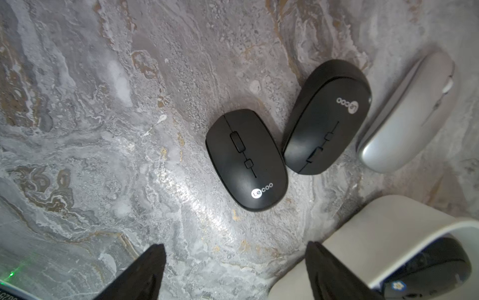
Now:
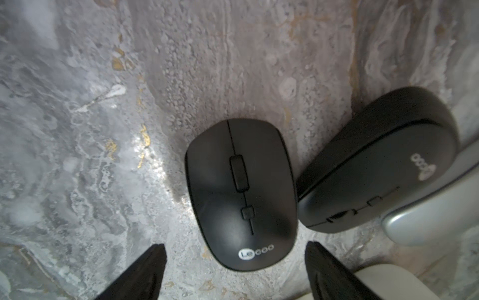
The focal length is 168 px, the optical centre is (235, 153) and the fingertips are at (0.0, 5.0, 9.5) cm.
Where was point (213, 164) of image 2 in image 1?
[222, 141]
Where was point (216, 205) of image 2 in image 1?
[229, 166]
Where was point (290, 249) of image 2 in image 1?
[286, 185]
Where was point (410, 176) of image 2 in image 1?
[343, 113]
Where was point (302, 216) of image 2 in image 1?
[290, 164]
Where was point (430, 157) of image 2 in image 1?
[349, 97]
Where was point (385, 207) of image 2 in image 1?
[345, 141]
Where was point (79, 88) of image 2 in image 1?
[144, 122]
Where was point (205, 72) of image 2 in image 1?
[206, 93]
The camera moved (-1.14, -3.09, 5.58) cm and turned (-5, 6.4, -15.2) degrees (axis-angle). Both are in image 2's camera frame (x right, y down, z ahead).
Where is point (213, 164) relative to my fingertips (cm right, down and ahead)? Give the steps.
Same point in image 1: (222, 141)
Lens distortion: small
With the camera's turn undone = (222, 141) rotated by (5, -6.4, 15.2) degrees = (209, 120)
Shift in y = 120 - 164 = -44 px
Pixels from centre = 120 - 153 = -33 px
Depth = (focal length × move down - pixels from centre × move ahead) / shift = (168 × (-3.09) - (-33) × 5.58) / (-44) = (-519.12 - (-184.14)) / (-44) = -334.98 / (-44) = 7.6 cm
Right of the camera = (x - centre x) × depth / focal length = (213 - 235) × 7.6 / 168 = -1.0 cm
Down from the camera = (y - centre y) × depth / focal length = (164 - 153) × 7.6 / 168 = 0.5 cm
From the fingertips = (right, down, depth) - fingertips = (-1.0, 0.5, 7.6) - (0.0, 5.0, 9.5) = (-1.0, -4.5, -1.9) cm
Between the fingers? no
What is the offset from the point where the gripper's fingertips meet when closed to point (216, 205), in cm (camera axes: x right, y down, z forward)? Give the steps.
Same point in image 1: (229, 166)
Lens distortion: small
With the camera's turn undone = (229, 166) rotated by (5, -6.4, 15.2) degrees = (209, 147)
Shift in y = 147 - 205 = -58 px
Pixels from centre = 147 - 153 = -6 px
Depth = (focal length × move down - pixels from centre × move ahead) / shift = (168 × (-3.09) - (-6) × 5.58) / (-58) = (-519.12 - (-33.48)) / (-58) = -485.64 / (-58) = 8.4 cm
Right of the camera ≈ -0.9 cm
Down from the camera ≈ 2.4 cm
From the fingertips = (right, down, depth) - fingertips = (-0.9, 2.4, 8.4) - (0.0, 5.0, 9.5) = (-0.9, -2.6, -1.1) cm
Between the fingers? no
